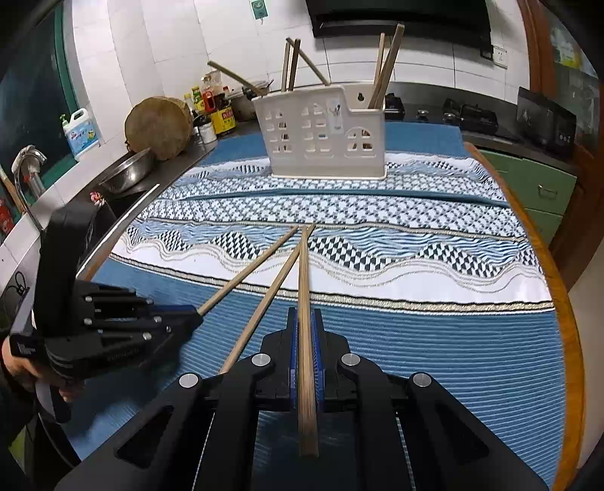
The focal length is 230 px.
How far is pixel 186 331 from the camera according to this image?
197 millimetres

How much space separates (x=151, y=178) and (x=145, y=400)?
2.618 feet

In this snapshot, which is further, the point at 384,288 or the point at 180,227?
the point at 180,227

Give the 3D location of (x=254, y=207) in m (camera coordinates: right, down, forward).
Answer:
(-0.069, -0.074, 0.335)

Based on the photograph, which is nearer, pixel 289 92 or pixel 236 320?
pixel 236 320

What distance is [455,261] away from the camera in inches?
7.82

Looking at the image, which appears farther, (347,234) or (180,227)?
(180,227)

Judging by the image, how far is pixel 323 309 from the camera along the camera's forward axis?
0.196 m

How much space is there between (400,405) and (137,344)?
15.9 centimetres

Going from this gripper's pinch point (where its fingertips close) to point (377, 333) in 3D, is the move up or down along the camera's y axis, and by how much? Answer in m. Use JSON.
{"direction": "down", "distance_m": 0.024}

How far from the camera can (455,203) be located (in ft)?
0.845

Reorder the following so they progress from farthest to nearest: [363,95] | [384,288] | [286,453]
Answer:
[363,95] → [384,288] → [286,453]

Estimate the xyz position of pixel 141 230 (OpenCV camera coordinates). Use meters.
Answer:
(-0.300, -0.050, 0.360)

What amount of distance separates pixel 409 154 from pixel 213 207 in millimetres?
369

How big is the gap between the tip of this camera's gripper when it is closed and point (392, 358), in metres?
0.082

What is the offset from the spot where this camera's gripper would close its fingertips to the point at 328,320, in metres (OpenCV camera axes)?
(0.022, 0.016, 0.059)

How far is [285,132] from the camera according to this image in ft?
1.026

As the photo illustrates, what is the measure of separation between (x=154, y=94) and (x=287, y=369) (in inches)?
47.75

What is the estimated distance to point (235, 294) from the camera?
22.6 cm

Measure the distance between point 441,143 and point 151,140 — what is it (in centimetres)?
105.4

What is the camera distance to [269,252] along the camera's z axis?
0.836 ft

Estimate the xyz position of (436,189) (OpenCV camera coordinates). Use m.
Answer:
(0.187, -0.093, 0.271)

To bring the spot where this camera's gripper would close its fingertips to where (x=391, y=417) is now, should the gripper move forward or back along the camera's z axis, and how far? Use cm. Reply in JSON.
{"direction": "back", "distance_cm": 7.9}

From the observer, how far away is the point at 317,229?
271 millimetres

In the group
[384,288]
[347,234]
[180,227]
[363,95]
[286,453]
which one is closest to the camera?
[286,453]

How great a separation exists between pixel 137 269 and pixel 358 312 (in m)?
0.318

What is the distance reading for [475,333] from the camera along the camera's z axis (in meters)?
0.145
